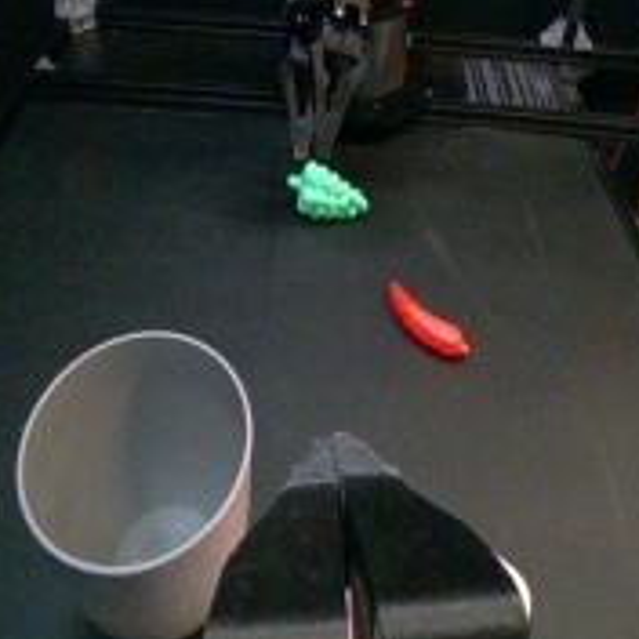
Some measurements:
what's the gap in depth from the cup near [136, 477] to the spot at pixel [190, 110]
(in cm)
If something is missing from the image, reply 'none'.
34.7cm
what depth is the spot at pixel [34, 593] at
(in cm)
36.7cm
